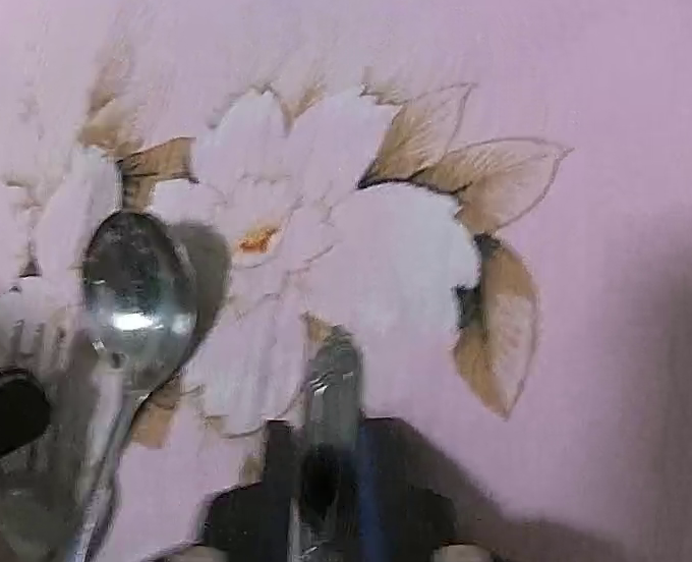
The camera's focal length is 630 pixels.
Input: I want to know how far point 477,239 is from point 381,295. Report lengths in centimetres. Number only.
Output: 2.3
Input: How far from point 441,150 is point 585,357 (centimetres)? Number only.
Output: 5.4
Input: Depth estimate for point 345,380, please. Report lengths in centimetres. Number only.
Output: 12.7
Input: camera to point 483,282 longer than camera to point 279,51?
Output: no
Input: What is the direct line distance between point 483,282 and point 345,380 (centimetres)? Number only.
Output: 3.4
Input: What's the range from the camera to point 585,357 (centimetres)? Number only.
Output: 10.6
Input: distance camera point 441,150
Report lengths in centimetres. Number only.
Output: 13.1
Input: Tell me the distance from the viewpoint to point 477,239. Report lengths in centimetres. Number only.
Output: 12.2
